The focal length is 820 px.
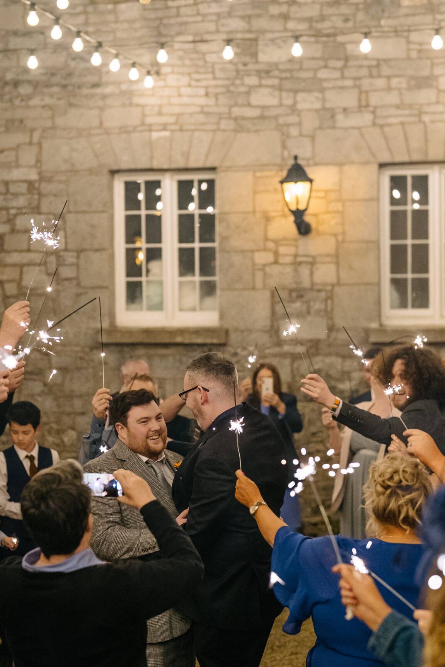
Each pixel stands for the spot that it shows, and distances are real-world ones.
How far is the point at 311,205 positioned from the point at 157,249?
173 cm

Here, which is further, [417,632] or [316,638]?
[316,638]

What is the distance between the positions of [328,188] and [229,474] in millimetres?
5501

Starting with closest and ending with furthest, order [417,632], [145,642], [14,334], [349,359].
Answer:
[417,632] → [145,642] → [14,334] → [349,359]

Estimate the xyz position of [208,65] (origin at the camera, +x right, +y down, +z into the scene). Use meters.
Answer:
(-0.15, -2.77, 8.53)

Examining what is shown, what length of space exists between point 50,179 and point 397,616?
7.34 m

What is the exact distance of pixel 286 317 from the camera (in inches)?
343

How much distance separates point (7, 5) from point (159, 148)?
221 cm

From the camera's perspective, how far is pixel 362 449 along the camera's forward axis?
549 cm

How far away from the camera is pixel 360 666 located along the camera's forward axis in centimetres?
257

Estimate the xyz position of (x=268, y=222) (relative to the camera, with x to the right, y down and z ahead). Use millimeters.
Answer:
(472, -1138, 8468)

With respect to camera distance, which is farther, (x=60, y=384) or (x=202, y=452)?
(x=60, y=384)

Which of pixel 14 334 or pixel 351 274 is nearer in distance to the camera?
pixel 14 334

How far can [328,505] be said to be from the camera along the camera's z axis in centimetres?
855

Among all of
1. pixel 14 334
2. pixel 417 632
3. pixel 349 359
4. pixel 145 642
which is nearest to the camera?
pixel 417 632

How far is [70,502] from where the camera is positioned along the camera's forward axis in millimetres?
2299

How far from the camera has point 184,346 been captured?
335 inches

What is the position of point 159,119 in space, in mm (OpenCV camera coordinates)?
(-655, -2231, 8592)

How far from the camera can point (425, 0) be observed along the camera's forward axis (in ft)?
27.3

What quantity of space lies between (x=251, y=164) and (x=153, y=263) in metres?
1.49

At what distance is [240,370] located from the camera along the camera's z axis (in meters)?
8.31

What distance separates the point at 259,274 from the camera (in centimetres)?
848

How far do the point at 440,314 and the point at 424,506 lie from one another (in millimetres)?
6314
